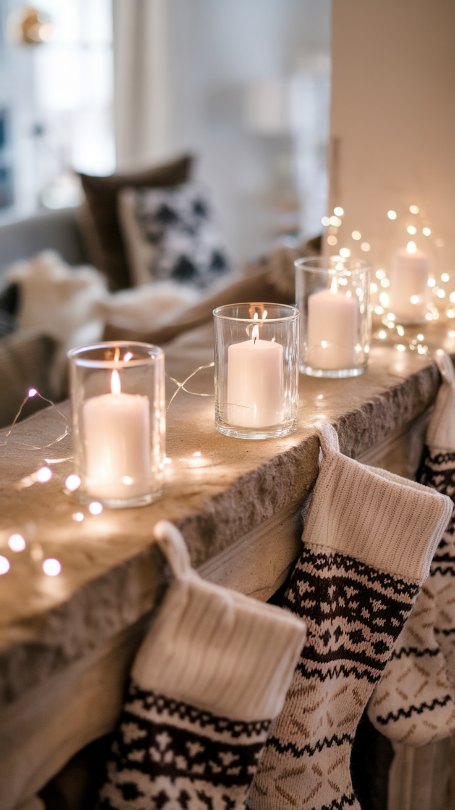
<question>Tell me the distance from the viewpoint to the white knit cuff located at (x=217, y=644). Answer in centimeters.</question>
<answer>93.0 centimeters</answer>
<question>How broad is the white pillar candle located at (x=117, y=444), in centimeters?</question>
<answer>5.6 centimeters</answer>
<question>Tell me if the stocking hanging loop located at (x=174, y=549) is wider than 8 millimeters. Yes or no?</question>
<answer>Yes</answer>
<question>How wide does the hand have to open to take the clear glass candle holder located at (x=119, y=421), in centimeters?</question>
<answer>8.1 centimeters</answer>
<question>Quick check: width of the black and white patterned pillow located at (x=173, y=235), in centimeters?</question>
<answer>41.6 centimeters</answer>
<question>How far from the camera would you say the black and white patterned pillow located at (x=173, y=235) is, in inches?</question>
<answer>137.9 inches</answer>
